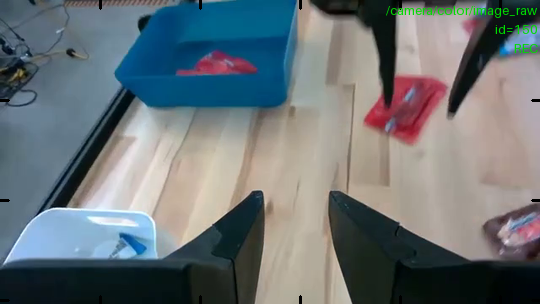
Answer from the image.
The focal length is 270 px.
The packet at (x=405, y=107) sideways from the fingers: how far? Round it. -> 0.16 m right
